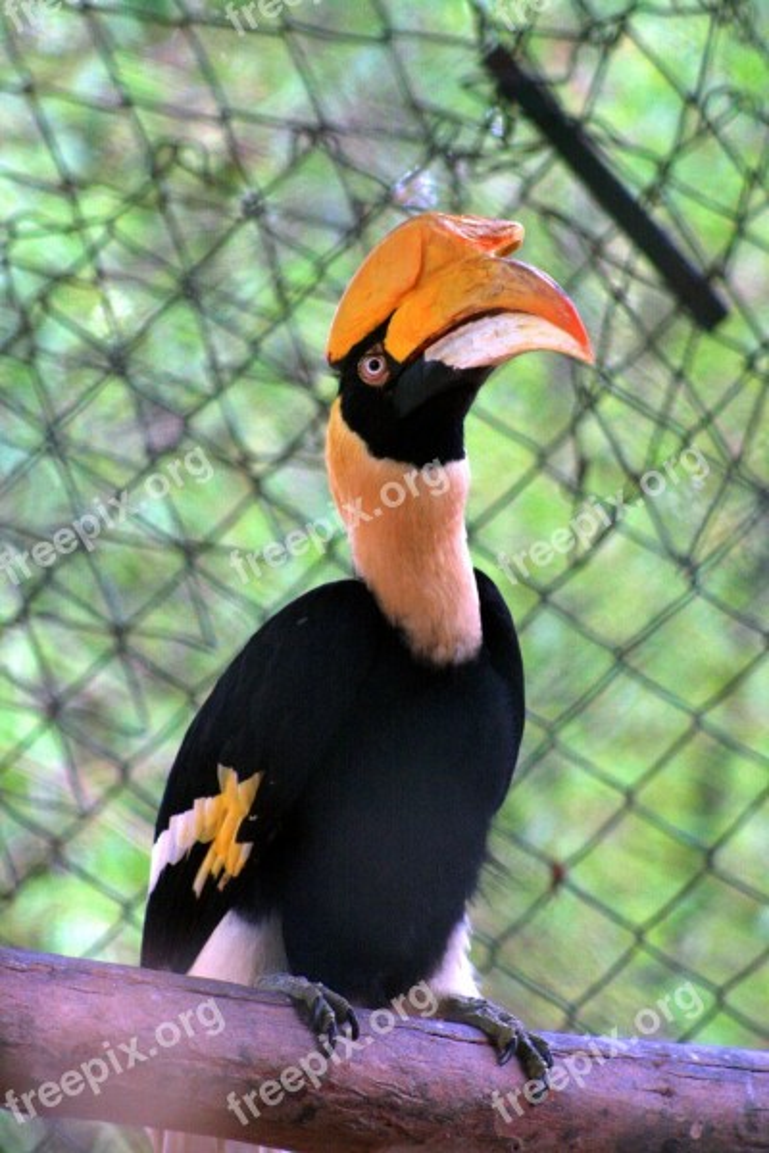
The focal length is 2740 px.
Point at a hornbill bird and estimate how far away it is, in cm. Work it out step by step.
Location: (373, 675)
Endpoints: (304, 1013), (466, 221)
Span in pixels = sqrt((466 - 304)^2 + (1013 - 221)^2) = 808 px
Real span ≈ 61.7 cm
Distance = focal length * real span / span in pixels = 2740 * 61.7 / 808 = 209.2 cm
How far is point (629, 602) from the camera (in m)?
2.46
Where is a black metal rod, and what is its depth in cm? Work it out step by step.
Location: (606, 187)
Endpoints: (491, 50), (719, 321)
Span in pixels = sqrt((719 - 491)^2 + (321 - 50)^2) = 354 px
Real span ≈ 30.3 cm
Distance = focal length * real span / span in pixels = 2740 * 30.3 / 354 = 234.5 cm
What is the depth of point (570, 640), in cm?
245.0
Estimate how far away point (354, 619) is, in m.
2.10
